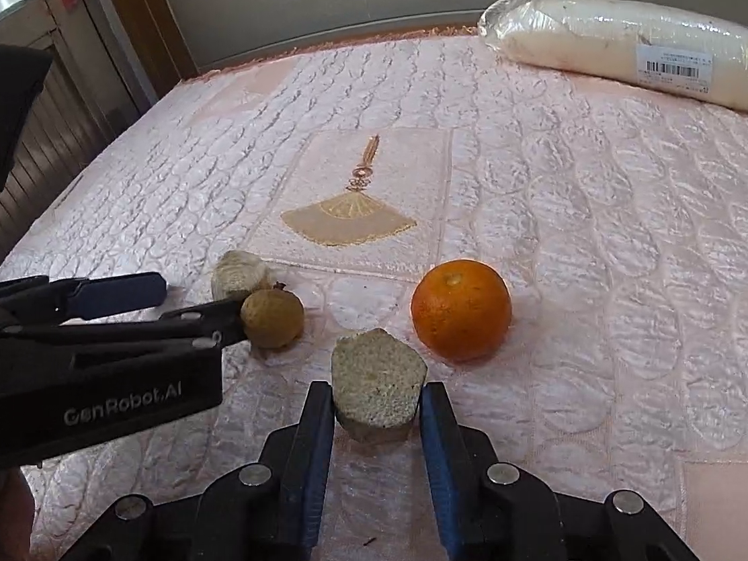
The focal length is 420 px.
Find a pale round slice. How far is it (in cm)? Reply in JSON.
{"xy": [378, 376], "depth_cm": 12.0}
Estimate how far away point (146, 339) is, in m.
0.11
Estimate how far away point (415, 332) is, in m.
0.15
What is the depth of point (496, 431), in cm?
12.2
